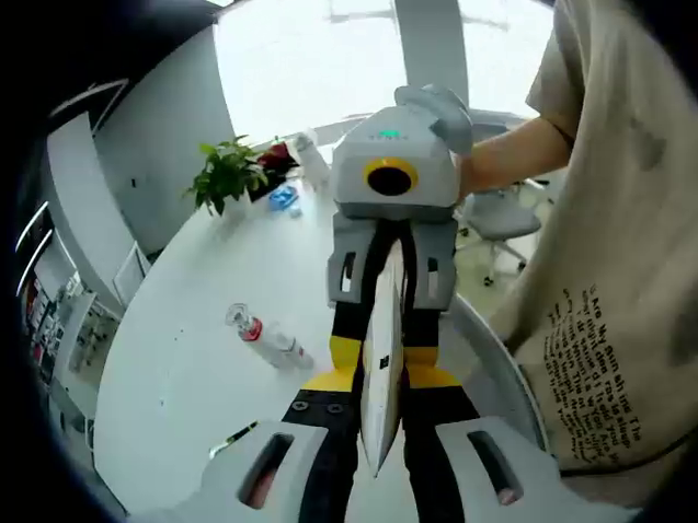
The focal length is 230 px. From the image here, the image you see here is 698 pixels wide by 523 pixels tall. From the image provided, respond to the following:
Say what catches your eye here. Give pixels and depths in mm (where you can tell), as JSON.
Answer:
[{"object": "red-capped bottle", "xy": [264, 336], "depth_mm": 331}, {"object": "single white tabletop", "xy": [183, 371]}]

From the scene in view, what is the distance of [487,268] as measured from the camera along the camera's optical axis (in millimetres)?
1359

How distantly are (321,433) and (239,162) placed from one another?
1.03 m

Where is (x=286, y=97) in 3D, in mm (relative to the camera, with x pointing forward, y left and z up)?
(1750, 635, 1550)

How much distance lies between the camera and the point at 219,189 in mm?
811

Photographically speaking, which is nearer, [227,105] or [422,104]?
[422,104]

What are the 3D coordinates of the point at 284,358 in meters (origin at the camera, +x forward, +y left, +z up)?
(0.372, 0.117, -0.168)

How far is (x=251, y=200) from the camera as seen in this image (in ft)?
3.52

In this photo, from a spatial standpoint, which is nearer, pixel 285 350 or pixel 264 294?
pixel 285 350

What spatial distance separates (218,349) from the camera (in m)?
0.46

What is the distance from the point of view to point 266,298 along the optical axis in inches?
21.68

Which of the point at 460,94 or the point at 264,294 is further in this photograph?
the point at 460,94

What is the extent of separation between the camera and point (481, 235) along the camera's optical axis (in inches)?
42.68

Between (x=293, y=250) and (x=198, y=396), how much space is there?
0.48 meters

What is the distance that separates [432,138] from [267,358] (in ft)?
1.26

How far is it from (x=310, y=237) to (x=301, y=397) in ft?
2.12

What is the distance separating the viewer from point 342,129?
6.365 ft

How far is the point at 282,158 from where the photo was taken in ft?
4.33
